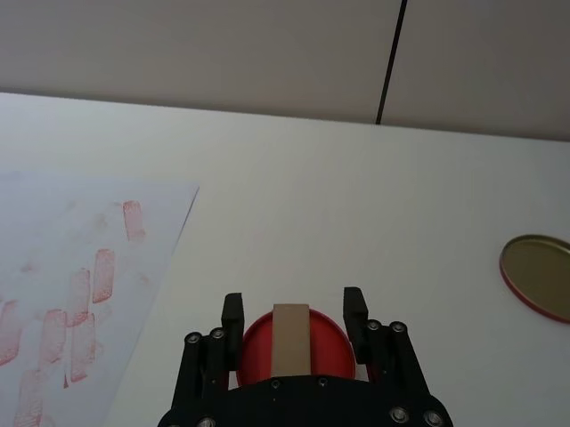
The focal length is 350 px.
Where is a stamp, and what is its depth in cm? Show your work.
Location: (290, 337)
Edges: (272, 340), (309, 340)
Size in pixels = 309 - 272 = 37 px
Real size ≈ 1.7 cm
Distance = focal length × real size / size in pixels = 350 × 1.7 / 37 = 16.1 cm
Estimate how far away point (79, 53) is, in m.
0.348
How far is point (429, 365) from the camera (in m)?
0.193
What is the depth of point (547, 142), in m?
0.317
